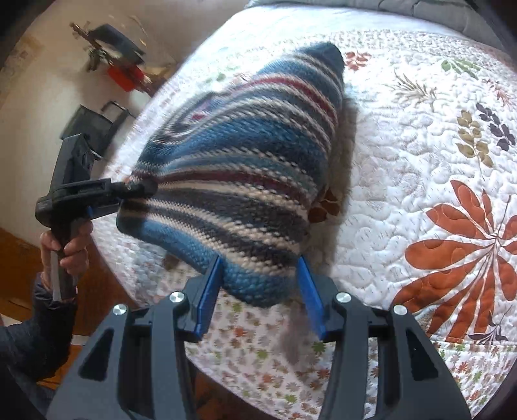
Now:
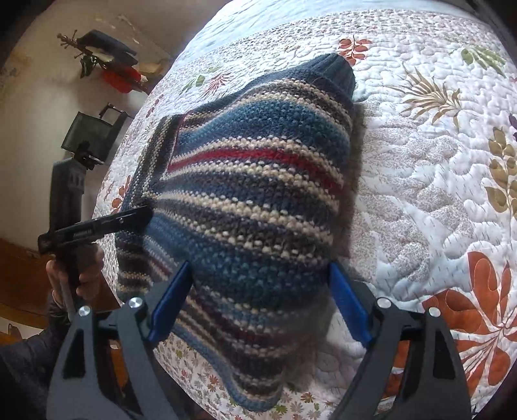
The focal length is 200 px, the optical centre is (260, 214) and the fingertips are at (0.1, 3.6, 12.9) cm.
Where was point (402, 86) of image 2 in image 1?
[393, 84]
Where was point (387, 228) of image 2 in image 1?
[389, 165]
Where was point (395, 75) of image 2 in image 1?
[388, 77]
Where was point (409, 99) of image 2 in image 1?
[397, 92]
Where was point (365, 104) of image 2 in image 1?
[367, 95]
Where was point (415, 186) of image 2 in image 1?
[405, 141]
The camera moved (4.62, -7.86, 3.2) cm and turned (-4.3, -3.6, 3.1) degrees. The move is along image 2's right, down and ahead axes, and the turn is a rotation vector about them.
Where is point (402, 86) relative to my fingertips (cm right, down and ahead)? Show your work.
In image 1: (393, 84)
Lens distortion: too large to triangulate
Depth by eye ≈ 13.1 cm
Right of the camera ≈ 14.4 cm
Down from the camera ≈ -13.0 cm
Offset = (right, down, depth) − fingertips = (14.4, -13.0, 13.1) − (0.1, 3.6, 12.9) = (14.3, -16.6, 0.2) cm
If I closed now, would that point be between the fingertips? no
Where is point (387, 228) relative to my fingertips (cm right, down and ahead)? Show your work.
In image 1: (389, 165)
Lens distortion: too large to triangulate
Depth by eye ≈ 12.2 cm
Right of the camera ≈ 9.1 cm
Down from the camera ≈ 1.0 cm
Offset = (right, down, depth) − fingertips = (9.1, 1.0, 12.2) − (0.1, 3.6, 12.9) = (9.0, -2.6, -0.7) cm
If I closed now, would that point be between the fingertips? no
